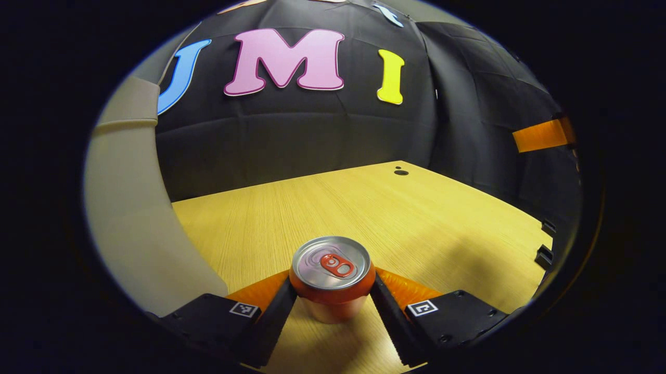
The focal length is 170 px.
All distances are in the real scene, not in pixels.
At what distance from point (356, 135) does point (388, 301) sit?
58.1cm

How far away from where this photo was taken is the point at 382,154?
67.7 centimetres

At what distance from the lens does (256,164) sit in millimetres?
467

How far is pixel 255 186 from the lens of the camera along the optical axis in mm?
500

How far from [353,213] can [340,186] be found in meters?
0.156

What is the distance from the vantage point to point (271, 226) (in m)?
0.316

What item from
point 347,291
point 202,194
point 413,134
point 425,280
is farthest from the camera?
point 413,134

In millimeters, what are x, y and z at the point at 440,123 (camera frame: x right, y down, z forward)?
(547, -397, 646)

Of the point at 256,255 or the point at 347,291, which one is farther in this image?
the point at 256,255

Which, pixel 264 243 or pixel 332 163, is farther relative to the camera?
pixel 332 163

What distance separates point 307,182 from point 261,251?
312 millimetres

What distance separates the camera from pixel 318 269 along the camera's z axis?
3.98 inches

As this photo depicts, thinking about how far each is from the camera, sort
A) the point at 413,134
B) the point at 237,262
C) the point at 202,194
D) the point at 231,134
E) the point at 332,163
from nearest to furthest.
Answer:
the point at 237,262
the point at 231,134
the point at 202,194
the point at 332,163
the point at 413,134

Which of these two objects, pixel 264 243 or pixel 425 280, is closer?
pixel 425 280

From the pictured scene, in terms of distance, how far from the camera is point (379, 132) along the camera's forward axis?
0.602 metres

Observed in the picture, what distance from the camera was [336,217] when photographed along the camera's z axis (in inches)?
13.47

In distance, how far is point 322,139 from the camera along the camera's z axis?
522 millimetres

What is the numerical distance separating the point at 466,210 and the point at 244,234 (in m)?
0.526

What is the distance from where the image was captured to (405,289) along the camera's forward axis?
9.0cm

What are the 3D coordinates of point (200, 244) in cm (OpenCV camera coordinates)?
(-27.2, 12.1, 24.2)

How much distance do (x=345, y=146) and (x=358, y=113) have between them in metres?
0.147

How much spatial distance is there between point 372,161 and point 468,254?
1.814 ft

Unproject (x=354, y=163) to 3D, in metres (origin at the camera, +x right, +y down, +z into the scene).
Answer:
(0.083, -0.131, 0.639)
